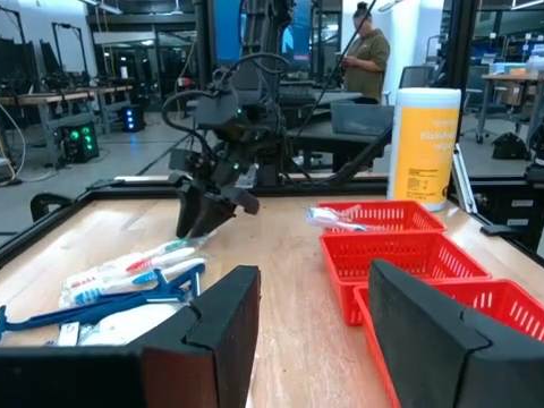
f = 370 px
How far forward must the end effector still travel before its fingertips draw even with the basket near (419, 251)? Something like 31.5cm.
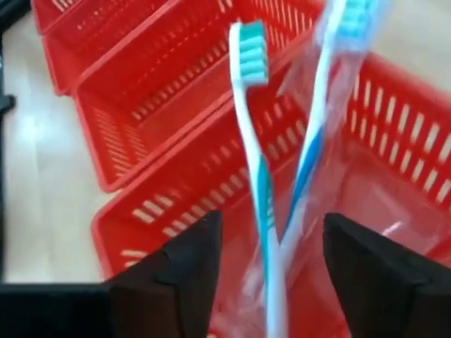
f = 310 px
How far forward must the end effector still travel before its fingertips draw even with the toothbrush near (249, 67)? Something like 5.6cm.
